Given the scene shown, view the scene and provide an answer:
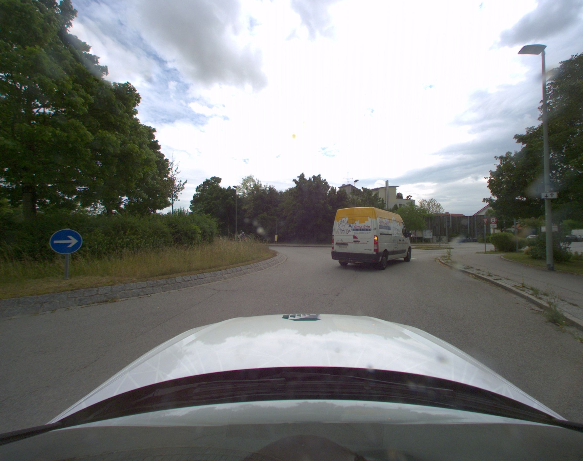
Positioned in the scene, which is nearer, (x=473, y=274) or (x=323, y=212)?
(x=473, y=274)

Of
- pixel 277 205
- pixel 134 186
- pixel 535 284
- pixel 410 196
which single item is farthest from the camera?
pixel 410 196

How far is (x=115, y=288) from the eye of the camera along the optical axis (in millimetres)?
5221

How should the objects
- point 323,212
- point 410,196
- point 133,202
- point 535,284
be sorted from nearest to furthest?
point 535,284
point 133,202
point 323,212
point 410,196

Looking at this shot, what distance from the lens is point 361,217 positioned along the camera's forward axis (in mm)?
8741

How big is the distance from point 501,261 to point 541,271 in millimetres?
3400

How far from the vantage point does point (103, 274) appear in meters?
6.28

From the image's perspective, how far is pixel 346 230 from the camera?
9056mm

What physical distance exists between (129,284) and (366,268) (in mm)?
7770

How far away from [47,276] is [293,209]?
3104 centimetres

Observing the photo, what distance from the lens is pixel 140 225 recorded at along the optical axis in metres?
9.22

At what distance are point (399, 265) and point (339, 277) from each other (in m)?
4.38

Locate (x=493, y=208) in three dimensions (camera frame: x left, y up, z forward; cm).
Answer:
(-1062, 116, 1181)

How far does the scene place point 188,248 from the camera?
385 inches

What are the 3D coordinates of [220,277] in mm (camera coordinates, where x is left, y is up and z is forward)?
(2132, -1394, 7041)

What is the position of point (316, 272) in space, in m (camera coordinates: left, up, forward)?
(-0.93, -1.49, 8.44)

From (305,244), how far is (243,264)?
68.3 feet

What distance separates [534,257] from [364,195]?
21.9 m

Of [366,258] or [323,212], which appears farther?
[323,212]

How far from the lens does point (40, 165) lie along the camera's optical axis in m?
6.90

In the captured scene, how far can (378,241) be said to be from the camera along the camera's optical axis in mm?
8666

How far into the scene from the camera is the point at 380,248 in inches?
350

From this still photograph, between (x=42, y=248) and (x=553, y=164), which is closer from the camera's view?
(x=42, y=248)
